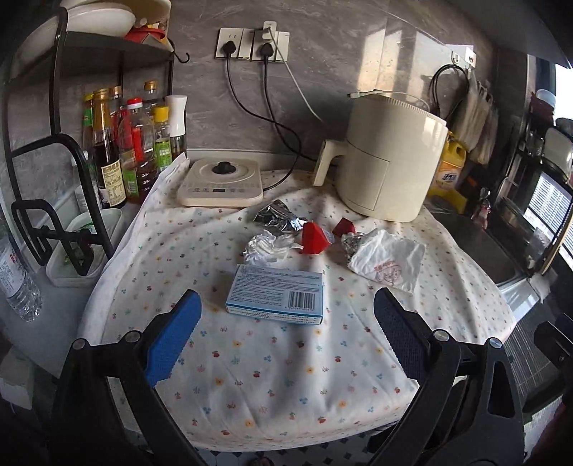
Looking at this photo, what's the depth of the spot at pixel (263, 400)?
15.7 cm

Looking at this photo, what's the depth of the spot at pixel (282, 395)?
16.2 cm

Looking at this photo, what's the depth of the spot at pixel (187, 390)?
15.0 cm

Looking at this photo, what's the depth of the spot at pixel (250, 381)?
17.2 cm

Looking at this photo, what's the depth of the spot at pixel (427, 182)?
39.7 cm

Looking at this photo, what's the depth of the spot at pixel (145, 77)?
37.8 cm

